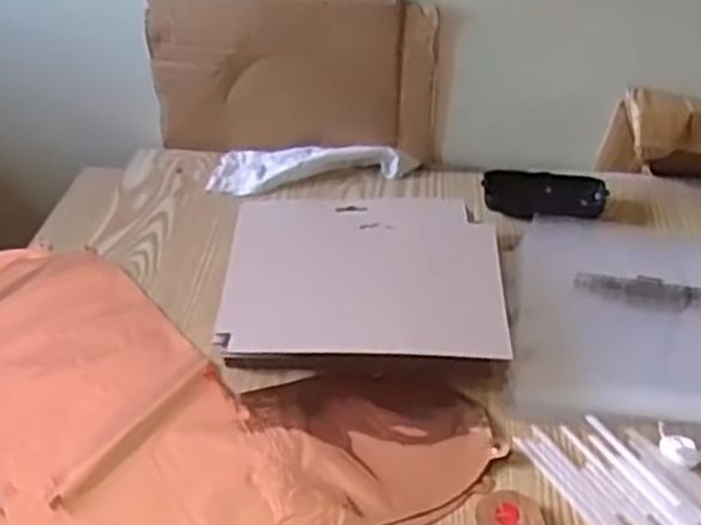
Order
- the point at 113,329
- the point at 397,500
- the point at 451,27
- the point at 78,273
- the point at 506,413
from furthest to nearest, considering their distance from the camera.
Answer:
the point at 451,27
the point at 78,273
the point at 113,329
the point at 506,413
the point at 397,500

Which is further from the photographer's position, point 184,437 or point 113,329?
point 113,329

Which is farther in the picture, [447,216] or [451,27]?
[451,27]

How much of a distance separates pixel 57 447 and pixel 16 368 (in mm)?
86

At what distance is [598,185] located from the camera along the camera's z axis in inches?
30.04

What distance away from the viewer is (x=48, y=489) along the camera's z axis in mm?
522

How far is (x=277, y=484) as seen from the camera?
51.7cm

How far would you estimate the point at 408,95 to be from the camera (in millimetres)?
810

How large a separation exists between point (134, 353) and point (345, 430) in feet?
0.583

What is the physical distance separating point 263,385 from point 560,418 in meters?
0.208

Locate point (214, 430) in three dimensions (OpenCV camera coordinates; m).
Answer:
(-0.091, 0.113, 0.559)

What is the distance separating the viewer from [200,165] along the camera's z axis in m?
0.859

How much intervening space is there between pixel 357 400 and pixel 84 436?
0.605ft

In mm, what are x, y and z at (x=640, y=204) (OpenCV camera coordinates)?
(274, -55, 776)

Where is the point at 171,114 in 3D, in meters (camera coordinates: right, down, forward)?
(-0.189, -0.156, 0.867)

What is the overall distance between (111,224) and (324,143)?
22.8 cm

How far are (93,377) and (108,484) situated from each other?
0.099 m

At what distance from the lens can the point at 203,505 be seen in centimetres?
50.8

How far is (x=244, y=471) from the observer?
0.527 m

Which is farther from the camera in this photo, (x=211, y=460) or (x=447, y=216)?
(x=447, y=216)

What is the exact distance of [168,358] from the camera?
61.5cm

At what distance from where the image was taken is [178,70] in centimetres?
82.2

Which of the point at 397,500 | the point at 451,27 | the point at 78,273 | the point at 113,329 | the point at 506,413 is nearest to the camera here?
the point at 397,500
